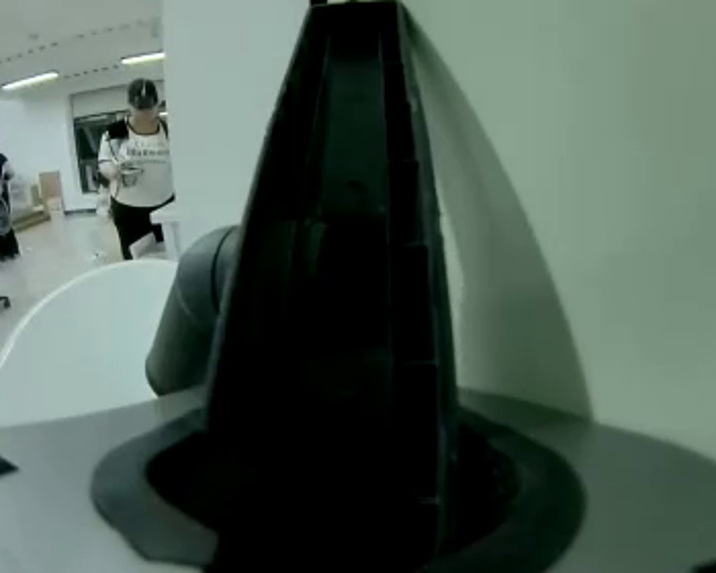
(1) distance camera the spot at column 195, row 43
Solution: 29.3 centimetres
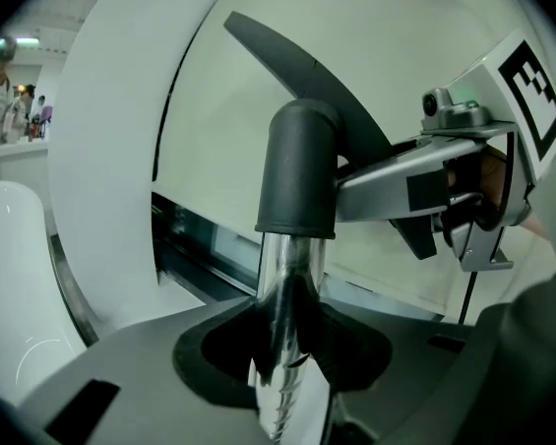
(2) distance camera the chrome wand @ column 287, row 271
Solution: 7.4 centimetres
